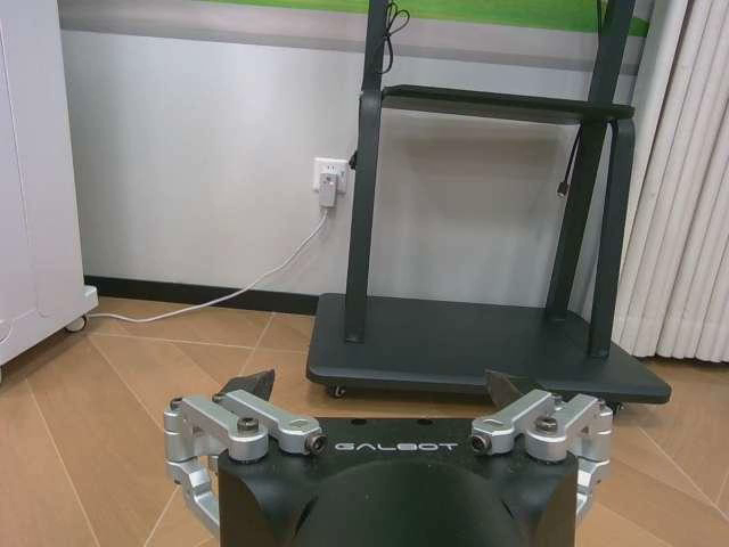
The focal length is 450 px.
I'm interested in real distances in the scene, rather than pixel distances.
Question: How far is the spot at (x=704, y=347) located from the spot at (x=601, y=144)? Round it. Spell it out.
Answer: fifty-eight centimetres

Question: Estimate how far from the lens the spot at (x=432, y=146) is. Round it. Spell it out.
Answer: one hundred fourteen centimetres

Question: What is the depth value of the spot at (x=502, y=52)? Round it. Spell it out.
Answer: one hundred seven centimetres

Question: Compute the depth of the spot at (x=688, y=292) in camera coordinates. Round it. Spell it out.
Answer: one hundred seven centimetres

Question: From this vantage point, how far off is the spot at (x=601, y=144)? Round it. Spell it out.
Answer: one hundred two centimetres

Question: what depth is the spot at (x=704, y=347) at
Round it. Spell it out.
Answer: one hundred ten centimetres

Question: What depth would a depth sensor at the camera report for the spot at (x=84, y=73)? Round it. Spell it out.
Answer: one hundred eleven centimetres

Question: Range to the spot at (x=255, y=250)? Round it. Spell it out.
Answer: one hundred twenty-three centimetres

